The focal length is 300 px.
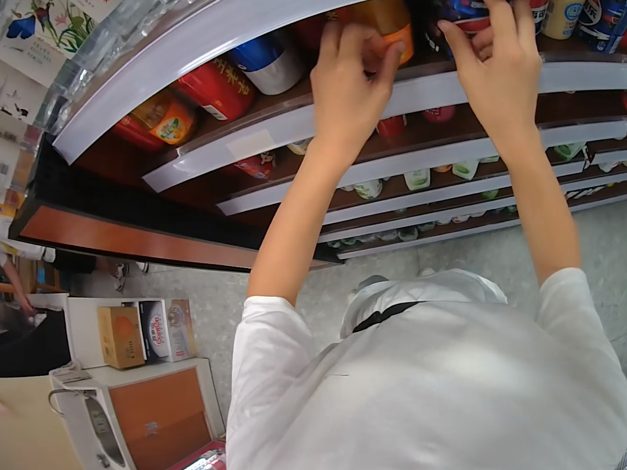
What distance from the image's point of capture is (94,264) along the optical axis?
69.72 inches

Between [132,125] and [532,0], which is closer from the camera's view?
[532,0]

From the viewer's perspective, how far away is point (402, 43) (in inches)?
9.03

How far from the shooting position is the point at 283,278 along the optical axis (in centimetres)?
33.3

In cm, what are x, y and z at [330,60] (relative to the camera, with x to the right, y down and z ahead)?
(0.9, -14.7, 21.9)

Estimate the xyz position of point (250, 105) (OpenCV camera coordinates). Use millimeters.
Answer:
(-85, -162, 345)

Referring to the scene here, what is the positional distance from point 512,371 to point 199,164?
449mm

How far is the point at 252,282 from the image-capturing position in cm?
35.1

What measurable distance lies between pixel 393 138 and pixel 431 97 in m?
0.195

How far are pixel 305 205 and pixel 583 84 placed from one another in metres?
0.377

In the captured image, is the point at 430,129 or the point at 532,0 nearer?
the point at 532,0

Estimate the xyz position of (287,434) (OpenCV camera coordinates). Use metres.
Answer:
(-0.030, 0.175, 0.217)

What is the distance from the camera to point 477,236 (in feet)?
4.133

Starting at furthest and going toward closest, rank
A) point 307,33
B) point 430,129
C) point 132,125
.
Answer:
point 430,129
point 132,125
point 307,33

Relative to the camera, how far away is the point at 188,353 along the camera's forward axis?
5.290ft

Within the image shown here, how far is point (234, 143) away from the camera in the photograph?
0.364m

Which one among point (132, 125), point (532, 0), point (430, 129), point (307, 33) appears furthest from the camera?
point (430, 129)

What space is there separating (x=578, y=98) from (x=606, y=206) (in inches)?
41.12

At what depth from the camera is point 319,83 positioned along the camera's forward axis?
239 mm

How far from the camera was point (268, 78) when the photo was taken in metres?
0.309

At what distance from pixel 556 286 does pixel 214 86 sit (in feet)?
1.482

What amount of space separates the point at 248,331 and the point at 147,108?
0.295 m
